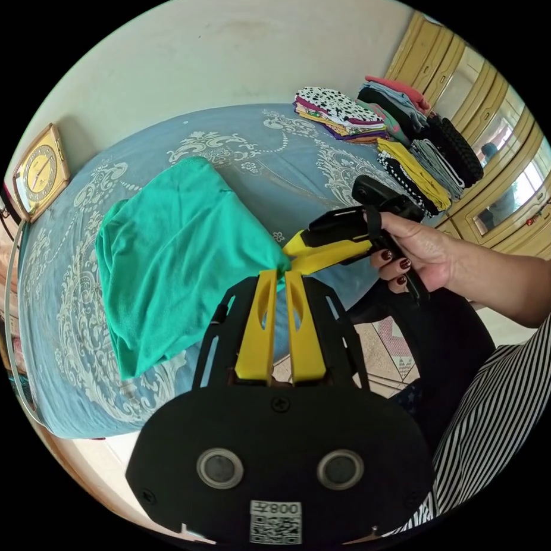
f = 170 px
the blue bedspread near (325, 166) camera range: 64.0 centimeters.
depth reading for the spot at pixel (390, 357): 115.4 centimeters.
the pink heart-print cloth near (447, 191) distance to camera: Not found.
